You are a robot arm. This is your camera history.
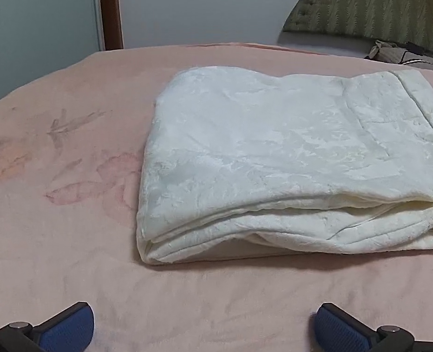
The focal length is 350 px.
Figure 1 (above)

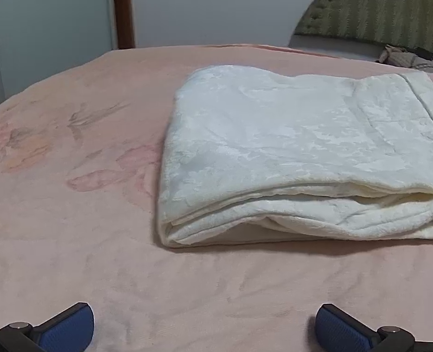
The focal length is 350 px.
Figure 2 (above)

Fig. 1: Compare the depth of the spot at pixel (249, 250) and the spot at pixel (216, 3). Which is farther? The spot at pixel (216, 3)
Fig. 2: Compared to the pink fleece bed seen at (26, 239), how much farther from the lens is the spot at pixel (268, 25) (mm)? 1199 mm
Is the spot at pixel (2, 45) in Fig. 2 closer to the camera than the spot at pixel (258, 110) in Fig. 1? No
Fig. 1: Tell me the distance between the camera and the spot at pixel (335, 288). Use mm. 154 mm
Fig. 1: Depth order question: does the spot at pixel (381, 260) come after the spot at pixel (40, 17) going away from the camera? No
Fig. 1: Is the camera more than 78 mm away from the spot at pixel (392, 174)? Yes
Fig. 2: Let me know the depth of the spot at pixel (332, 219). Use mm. 171 mm
